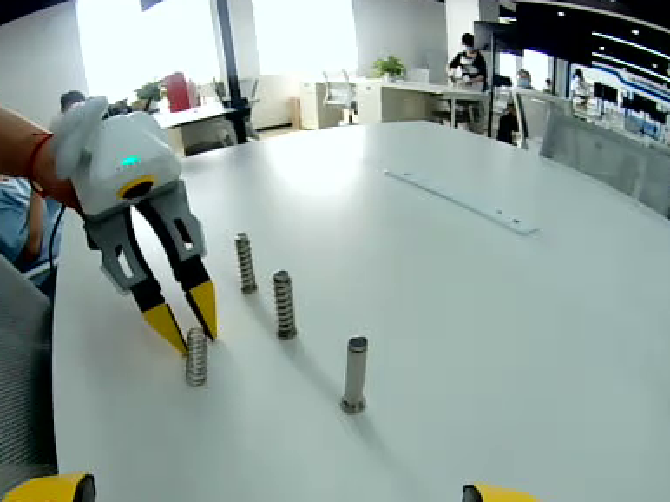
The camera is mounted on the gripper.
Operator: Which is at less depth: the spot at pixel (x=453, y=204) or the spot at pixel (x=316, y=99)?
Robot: The spot at pixel (x=453, y=204).
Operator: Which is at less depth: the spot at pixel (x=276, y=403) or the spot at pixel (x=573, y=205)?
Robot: The spot at pixel (x=276, y=403).
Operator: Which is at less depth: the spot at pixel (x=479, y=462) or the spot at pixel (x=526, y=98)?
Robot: The spot at pixel (x=479, y=462).
